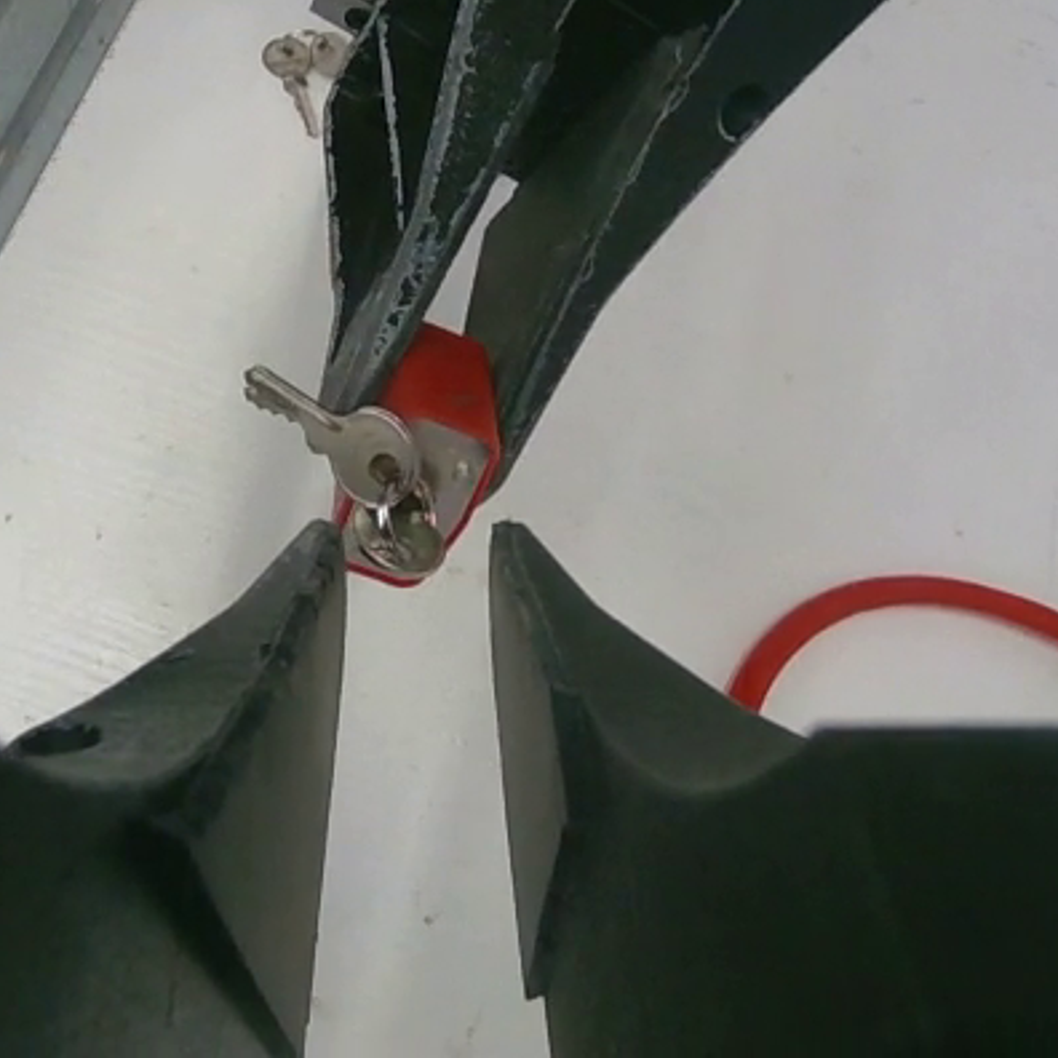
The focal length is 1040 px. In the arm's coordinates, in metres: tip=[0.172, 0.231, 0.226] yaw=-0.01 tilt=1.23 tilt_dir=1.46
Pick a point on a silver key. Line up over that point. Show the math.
Silver key: pixel (367, 444)
Where the gripper would land: (404, 558)
Error right in the image ~ -0.008 m
Error up in the image ~ 0.015 m
Image right, in the arm's axes = (cos(yaw), sin(yaw)) = (cos(-0.01), sin(-0.01)) = (1.000, -0.010)
Image up, in the arm's axes = (-sin(yaw), cos(yaw)) = (0.010, 1.000)
Move = error right * image right + error up * image up = -0.008 * (1.000, -0.010) + 0.015 * (0.010, 1.000) = (-0.008, 0.015) m
Goal = tip + move = (0.172, 0.231) + (-0.008, 0.015) = (0.164, 0.246) m
Length of the move = sqrt((-0.008)**2 + 0.015**2) = 0.017 m
Already lined up (within 0.02 m)? 0.017 < 0.02, so yes
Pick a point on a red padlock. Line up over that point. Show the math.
Red padlock: pixel (439, 391)
Where the gripper would land: (404, 558)
Error right in the image ~ 0.005 m
Error up in the image ~ 0.026 m
Image right, in the arm's axes = (cos(yaw), sin(yaw)) = (cos(-0.01), sin(-0.01)) = (1.000, -0.010)
Image up, in the arm's axes = (-sin(yaw), cos(yaw)) = (0.010, 1.000)
Move = error right * image right + error up * image up = 0.005 * (1.000, -0.010) + 0.026 * (0.010, 1.000) = (0.005, 0.026) m
Goal = tip + move = (0.172, 0.231) + (0.005, 0.026) = (0.177, 0.257) m
Length of the move = sqrt(0.005**2 + 0.026**2) = 0.026 m
Already lined up (within 0.02 m)? 0.026 >= 0.02, so no
